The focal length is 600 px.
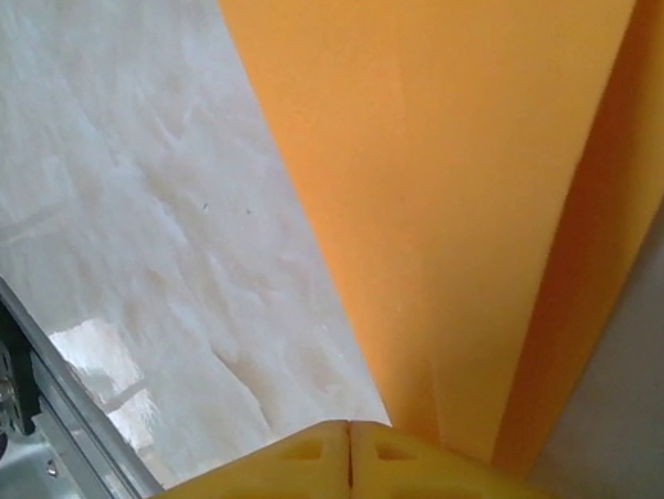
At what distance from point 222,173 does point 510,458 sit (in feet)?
0.24

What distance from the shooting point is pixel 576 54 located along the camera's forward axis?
61 millimetres

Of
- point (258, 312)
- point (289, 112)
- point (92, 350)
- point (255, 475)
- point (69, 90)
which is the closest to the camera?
point (255, 475)

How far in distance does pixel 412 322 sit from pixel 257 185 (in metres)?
0.04

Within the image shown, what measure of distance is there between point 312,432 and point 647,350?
0.04 meters

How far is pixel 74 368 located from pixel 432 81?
0.23 metres

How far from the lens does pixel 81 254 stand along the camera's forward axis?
0.664ft

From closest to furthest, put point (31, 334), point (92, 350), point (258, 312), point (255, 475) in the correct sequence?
point (255, 475)
point (258, 312)
point (92, 350)
point (31, 334)

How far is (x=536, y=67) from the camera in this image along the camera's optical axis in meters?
0.07

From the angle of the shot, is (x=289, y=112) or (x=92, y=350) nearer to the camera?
(x=289, y=112)

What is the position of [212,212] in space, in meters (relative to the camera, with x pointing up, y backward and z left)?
(0.008, -0.129, 0.025)

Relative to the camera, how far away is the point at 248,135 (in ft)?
0.36

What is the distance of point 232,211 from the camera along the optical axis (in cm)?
12.3

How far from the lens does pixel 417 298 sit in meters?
0.09

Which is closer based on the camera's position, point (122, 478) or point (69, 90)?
point (69, 90)

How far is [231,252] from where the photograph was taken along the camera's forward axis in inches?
5.04

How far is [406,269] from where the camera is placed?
0.09 meters

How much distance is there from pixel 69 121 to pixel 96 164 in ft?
0.06

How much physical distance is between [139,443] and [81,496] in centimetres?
11.1

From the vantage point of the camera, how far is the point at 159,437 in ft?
0.65

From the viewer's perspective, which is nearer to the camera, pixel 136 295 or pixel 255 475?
pixel 255 475

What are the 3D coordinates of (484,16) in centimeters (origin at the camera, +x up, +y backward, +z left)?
(2.7, -6.7, -1.7)

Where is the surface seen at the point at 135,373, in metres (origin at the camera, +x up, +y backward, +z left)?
(-0.040, -0.196, 0.064)
